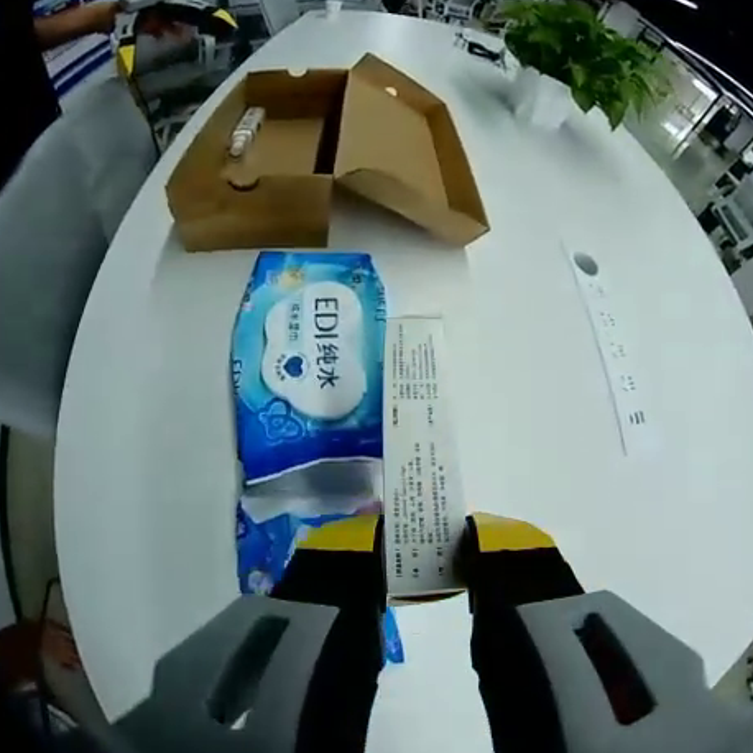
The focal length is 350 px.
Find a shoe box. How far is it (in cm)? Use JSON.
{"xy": [319, 157], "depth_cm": 37.5}
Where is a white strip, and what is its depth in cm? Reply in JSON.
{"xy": [610, 354], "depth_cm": 36.1}
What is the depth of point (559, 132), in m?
0.613
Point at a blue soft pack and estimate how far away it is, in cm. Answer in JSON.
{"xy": [303, 378], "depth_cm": 22.6}
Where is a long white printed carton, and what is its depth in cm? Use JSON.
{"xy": [423, 444], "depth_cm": 12.3}
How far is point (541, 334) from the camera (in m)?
0.344
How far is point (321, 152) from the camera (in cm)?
38.0
